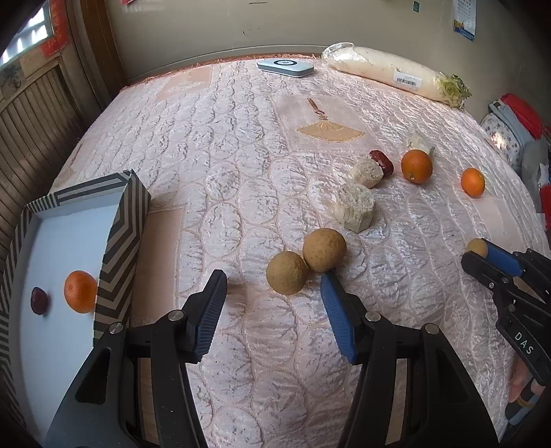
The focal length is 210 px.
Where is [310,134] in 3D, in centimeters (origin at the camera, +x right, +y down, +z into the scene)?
(3.9, -9.4, 20.3)

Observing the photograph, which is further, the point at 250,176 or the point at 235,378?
the point at 250,176

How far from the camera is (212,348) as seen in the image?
0.11 metres

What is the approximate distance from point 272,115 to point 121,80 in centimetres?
64.0

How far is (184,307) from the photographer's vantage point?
83mm

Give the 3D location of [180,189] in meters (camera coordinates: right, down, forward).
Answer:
(-0.078, -0.030, 0.167)

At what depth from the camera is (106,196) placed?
0.490 ft

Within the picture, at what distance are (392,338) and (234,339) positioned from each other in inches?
3.36

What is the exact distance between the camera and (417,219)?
147 millimetres

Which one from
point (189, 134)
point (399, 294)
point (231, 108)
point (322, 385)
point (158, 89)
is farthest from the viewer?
point (158, 89)

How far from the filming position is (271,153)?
187 mm

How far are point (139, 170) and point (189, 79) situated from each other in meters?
0.26

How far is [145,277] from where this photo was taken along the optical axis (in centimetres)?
12.7

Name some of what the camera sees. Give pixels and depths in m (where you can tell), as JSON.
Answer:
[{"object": "boxed orange", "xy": [80, 291]}, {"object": "striped box", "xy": [120, 238], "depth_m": 0.114}]

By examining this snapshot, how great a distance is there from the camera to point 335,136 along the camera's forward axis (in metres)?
0.20

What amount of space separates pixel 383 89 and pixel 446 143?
0.15 m

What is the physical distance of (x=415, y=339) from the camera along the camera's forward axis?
6.2 centimetres

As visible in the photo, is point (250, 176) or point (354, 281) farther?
point (250, 176)
